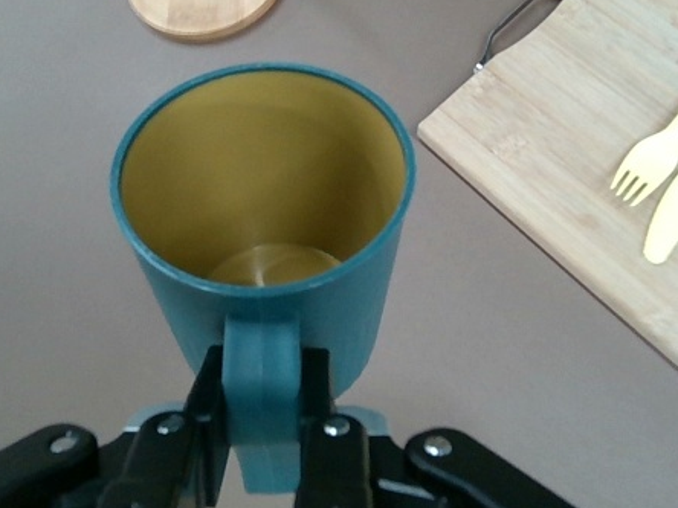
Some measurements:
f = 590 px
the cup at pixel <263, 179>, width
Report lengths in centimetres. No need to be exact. About 7 cm.
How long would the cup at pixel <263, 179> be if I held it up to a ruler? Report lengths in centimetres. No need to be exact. About 11 cm.
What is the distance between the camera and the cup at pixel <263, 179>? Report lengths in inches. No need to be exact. About 8 in.
